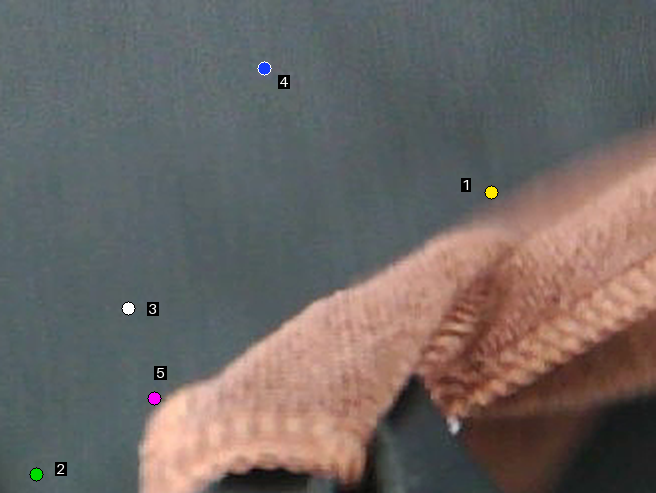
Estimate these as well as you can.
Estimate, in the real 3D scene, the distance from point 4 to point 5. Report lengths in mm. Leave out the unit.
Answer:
131
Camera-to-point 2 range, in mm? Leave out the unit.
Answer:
340
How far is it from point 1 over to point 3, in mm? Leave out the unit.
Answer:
134
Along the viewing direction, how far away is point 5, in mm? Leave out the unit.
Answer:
335
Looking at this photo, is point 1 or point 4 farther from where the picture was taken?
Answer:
point 4
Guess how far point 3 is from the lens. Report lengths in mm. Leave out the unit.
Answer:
354
